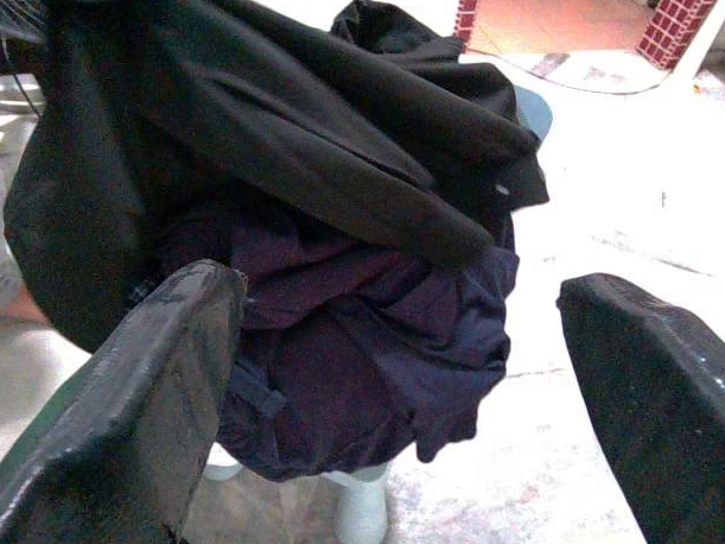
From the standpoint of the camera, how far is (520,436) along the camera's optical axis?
86.0 centimetres

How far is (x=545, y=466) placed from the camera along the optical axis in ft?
2.723

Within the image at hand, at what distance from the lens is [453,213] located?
285 mm

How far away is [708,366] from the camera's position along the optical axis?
6.2cm

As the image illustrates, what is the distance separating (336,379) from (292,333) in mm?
42

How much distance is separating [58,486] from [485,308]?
319 millimetres

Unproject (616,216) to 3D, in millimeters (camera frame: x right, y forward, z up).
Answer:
(663, 1223, 144)

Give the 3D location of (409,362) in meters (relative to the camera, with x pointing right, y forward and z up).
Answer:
(0.030, 0.307, -0.059)

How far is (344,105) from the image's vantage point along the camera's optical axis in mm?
276

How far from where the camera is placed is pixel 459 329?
32.4 centimetres

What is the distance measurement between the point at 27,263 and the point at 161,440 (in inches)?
10.50

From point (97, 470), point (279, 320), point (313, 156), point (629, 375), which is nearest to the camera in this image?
point (97, 470)

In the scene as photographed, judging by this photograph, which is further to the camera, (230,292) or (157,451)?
(230,292)

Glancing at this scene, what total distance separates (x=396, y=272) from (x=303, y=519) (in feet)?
2.093

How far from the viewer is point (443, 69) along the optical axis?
0.390 metres

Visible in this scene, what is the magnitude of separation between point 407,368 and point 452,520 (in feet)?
1.957

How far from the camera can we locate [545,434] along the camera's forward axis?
865 mm

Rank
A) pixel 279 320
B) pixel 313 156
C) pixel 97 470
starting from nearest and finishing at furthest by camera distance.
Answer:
pixel 97 470 → pixel 313 156 → pixel 279 320

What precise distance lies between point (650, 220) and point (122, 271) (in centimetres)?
130.7

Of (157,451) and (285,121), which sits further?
(285,121)

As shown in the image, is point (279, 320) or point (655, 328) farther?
point (279, 320)

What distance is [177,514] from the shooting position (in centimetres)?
7.2

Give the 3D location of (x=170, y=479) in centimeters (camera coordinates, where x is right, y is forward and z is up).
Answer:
(-2.8, 6.8, -3.0)
